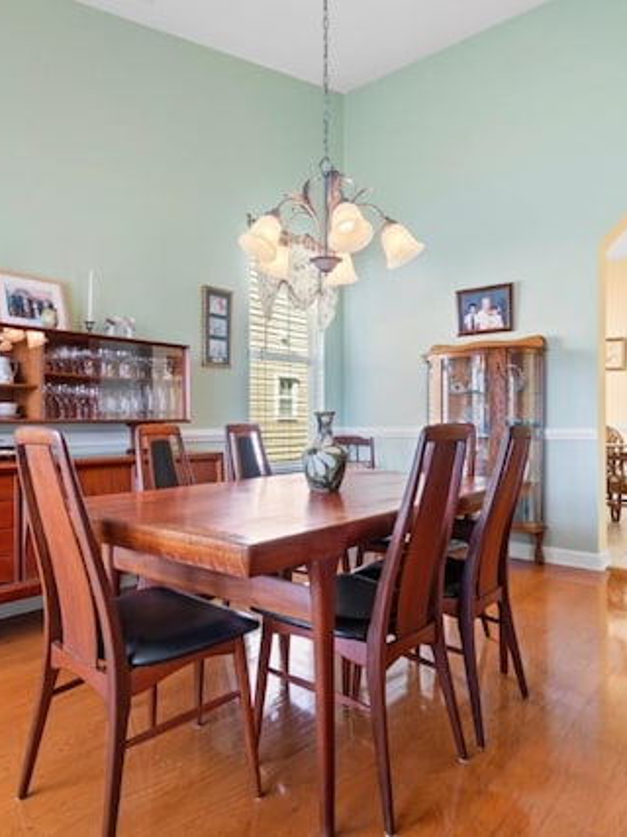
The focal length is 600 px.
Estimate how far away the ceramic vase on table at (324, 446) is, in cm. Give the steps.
Edge pixels: (332, 411), (320, 491)
True size ≈ 29.9 cm
Size in the image = sqrt((332 - 320)^2 + (491 - 411)^2) = 81 px
Distance = focal length * true size / size in the image = 600 * 29.9 / 81 = 221.5 cm
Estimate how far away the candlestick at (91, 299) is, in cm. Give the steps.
Edge pixels: (90, 269), (90, 323)
True size ≈ 32.1 cm
Size in the image = 323 - 269 = 54 px
Distance = focal length * true size / size in the image = 600 * 32.1 / 54 = 356.7 cm
